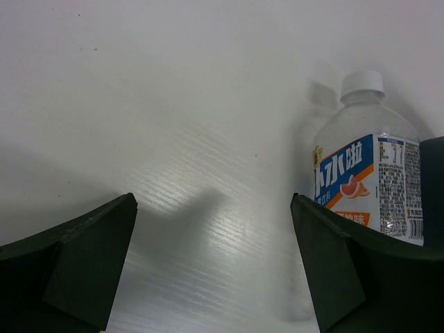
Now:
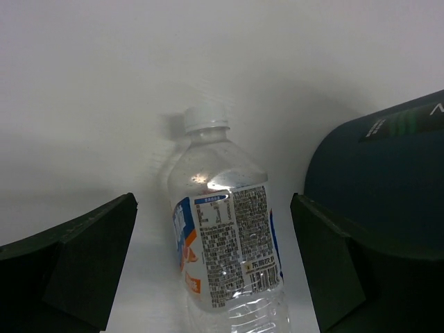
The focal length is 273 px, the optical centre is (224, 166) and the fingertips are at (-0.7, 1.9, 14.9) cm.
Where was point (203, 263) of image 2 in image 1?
[376, 197]
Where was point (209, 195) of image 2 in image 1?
[391, 137]
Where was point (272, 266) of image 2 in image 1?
[422, 220]
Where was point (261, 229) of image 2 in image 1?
[418, 182]
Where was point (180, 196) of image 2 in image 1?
[354, 137]
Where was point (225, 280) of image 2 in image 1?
[394, 217]
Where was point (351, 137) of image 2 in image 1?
out of view
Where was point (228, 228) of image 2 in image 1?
[399, 171]
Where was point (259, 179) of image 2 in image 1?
[416, 139]
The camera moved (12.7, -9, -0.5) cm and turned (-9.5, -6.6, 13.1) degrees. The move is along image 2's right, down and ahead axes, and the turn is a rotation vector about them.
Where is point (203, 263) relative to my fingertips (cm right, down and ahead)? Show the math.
In image 1: (376, 197)
Lens distortion: small
Without the rotation = (376, 197) rotated by (9.5, 6.6, -13.1) degrees = (419, 111)
Disparity in x = 419 − 203 = 216 px
Pixels from centre = 419 − 224 = 195 px
Depth = (focal length × move right − pixels from centre × move ahead) / disparity = (273 × 12.7 − 195 × (-0.5)) / 216 = (3467.1 − (-97.5)) / 216 = 3564.6 / 216 = 16.5 cm
Right of the camera = (x − centre x) × depth / focal length = (203 − 224) × 16.5 / 273 = -1.3 cm
Down from the camera = (y − centre y) × depth / focal length = (263 − 166) × 16.5 / 273 = 5.9 cm
Offset = (right, down, depth) − fingertips = (-1.3, 5.9, 16.5) − (-0.7, 1.9, 14.9) = (-0.6, 4.0, 1.6) cm
If I closed now, would that point be between the fingertips? no
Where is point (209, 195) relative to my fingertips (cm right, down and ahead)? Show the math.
In image 1: (391, 137)
Lens distortion: small
Without the rotation = (391, 137) rotated by (9.5, 6.6, -13.1) degrees = (429, 39)
Disparity in x = 429 − 209 = 220 px
Pixels from centre = 429 − 224 = 205 px
Depth = (focal length × move right − pixels from centre × move ahead) / disparity = (273 × 12.7 − 205 × (-0.5)) / 220 = (3467.1 − (-102.5)) / 220 = 3569.6 / 220 = 16.2 cm
Right of the camera = (x − centre x) × depth / focal length = (209 − 224) × 16.2 / 273 = -0.9 cm
Down from the camera = (y − centre y) × depth / focal length = (195 − 166) × 16.2 / 273 = 1.7 cm
Offset = (right, down, depth) − fingertips = (-0.9, 1.7, 16.2) − (-0.7, 1.9, 14.9) = (-0.2, -0.2, 1.3) cm
If I closed now, would that point be between the fingertips? maybe
